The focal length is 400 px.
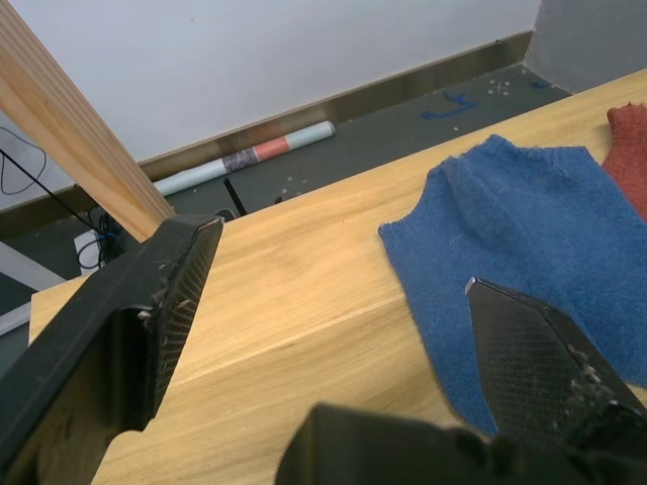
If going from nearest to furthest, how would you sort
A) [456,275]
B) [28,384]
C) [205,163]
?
[28,384] → [456,275] → [205,163]

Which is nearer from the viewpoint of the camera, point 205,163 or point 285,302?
point 285,302

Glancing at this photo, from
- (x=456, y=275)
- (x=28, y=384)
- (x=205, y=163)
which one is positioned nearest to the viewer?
(x=28, y=384)

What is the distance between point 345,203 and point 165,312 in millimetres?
241

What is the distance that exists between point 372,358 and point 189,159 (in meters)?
0.950

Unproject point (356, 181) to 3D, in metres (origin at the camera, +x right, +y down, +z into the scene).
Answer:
(0.025, -0.045, 0.304)

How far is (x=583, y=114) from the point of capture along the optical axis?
26.7 centimetres

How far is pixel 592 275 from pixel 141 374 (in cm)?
21.3

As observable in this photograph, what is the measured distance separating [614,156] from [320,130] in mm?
932

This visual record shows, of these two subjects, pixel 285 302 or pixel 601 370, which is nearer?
pixel 601 370

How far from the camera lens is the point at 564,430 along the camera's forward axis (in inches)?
2.65

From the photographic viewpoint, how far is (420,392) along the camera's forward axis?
0.218 m

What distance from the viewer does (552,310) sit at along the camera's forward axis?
80 millimetres

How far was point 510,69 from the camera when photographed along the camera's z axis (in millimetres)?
1186

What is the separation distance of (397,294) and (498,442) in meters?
0.196

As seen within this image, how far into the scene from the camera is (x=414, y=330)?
23.5 centimetres

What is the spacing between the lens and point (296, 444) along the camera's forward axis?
0.052m

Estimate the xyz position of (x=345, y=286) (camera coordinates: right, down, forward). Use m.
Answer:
(0.014, 0.030, 0.265)

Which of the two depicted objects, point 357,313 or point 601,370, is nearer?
point 601,370

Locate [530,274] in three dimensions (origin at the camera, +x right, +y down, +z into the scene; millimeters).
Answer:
(109, 18, 210)

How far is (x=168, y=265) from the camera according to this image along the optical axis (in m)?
0.069

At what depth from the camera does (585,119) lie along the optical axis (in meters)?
0.265
